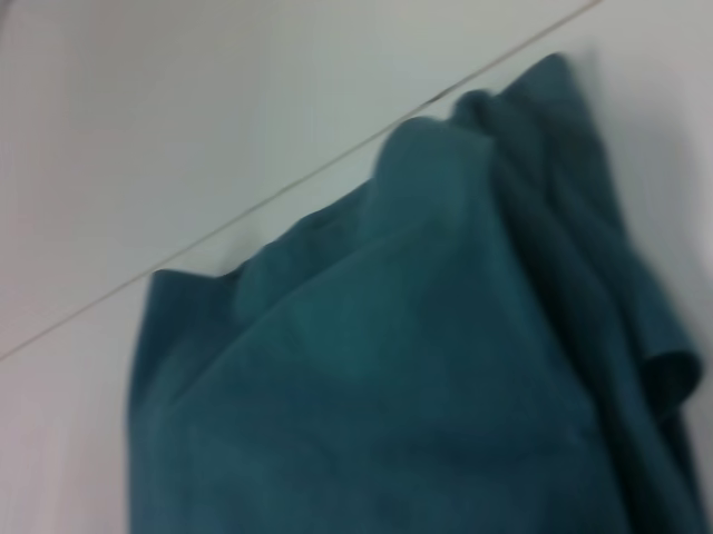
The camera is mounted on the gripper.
[INFO] the spot at <498, 328> camera distance: 9.4 inches
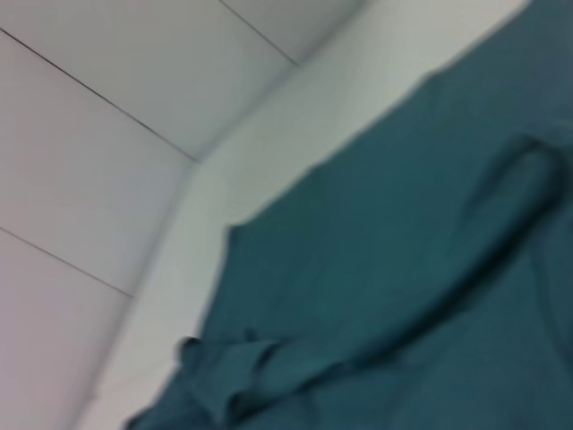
[INFO] the shirt at pixel <404, 268> camera distance: 17.3 inches
